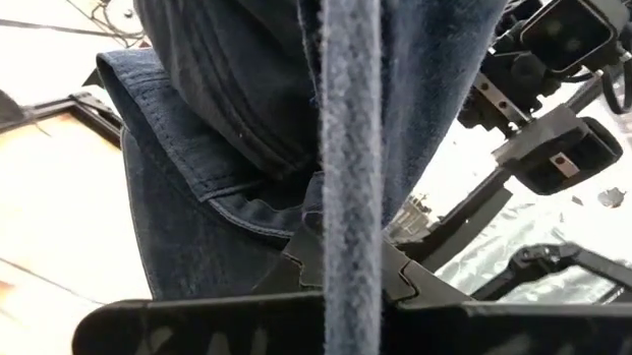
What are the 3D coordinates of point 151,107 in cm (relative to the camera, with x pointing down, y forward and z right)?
(-3.0, 14.1, -7.1)

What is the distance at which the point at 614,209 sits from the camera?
327.1 cm

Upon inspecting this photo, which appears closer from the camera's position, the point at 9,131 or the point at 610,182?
the point at 9,131

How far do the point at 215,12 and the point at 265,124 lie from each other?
44 mm

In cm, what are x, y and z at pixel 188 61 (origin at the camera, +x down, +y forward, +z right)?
(-4.6, 12.9, -5.0)

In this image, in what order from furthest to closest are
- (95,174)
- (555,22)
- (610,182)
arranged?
(610,182), (95,174), (555,22)

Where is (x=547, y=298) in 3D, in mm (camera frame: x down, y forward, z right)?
(761, 2041, 1450)

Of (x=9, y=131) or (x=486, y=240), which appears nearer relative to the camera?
(x=9, y=131)

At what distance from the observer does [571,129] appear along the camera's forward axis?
0.728 feet

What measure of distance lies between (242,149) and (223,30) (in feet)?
0.149

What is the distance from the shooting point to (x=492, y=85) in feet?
0.824

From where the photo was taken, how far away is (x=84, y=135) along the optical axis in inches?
21.10

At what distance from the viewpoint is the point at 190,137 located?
140 millimetres

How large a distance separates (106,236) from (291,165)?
1.236ft

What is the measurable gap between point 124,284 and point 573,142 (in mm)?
449

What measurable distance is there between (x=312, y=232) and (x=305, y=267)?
2.1 centimetres

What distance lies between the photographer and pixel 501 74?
0.250 meters

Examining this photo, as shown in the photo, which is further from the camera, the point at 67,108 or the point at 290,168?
the point at 67,108

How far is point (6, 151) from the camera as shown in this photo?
0.393 metres

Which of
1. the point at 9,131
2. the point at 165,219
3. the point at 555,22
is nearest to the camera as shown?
the point at 165,219

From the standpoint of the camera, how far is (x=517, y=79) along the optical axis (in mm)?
248

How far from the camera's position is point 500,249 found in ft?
8.129

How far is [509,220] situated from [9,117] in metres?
2.911
